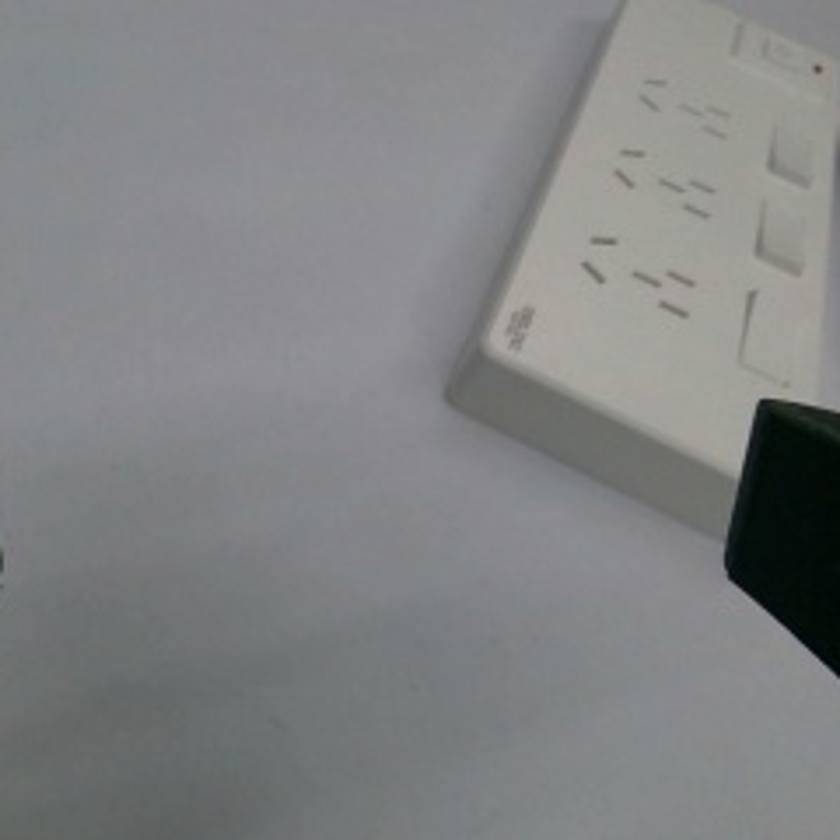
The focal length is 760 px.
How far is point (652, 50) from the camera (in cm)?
26.5
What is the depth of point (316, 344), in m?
0.204
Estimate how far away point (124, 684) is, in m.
0.153
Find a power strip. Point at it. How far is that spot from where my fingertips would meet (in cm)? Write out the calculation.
Where the fingertips would meet: at (376, 470), depth ≈ 11.4 cm
Power strip: at (649, 327), depth ≈ 19.6 cm
Forward = object depth − fingertip depth = 19.6 − 11.4 = 8.2 cm
Right of the fingertips ≈ 7.8 cm
Down from the fingertips ≈ -3.2 cm
Total distance = √(forward² + right² + down²) = √(8.2² + 7.8² + (-3.2)²) = 11.8 cm
